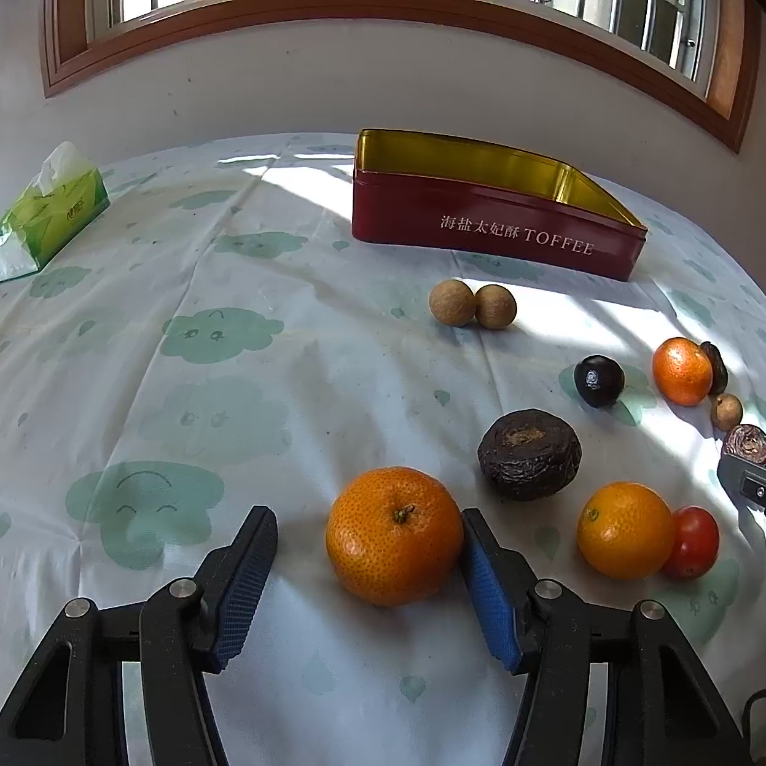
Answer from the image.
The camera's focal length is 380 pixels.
Given a 9 centimeters finger opening, is the orange located at (394, 536) too wide?
(1) Yes
(2) No
Answer: 2
Given that the orange located at (394, 536) won't move, must the wrinkled dark fruit located at (531, 450) go left or right to reach it?
(1) right
(2) left
Answer: 2
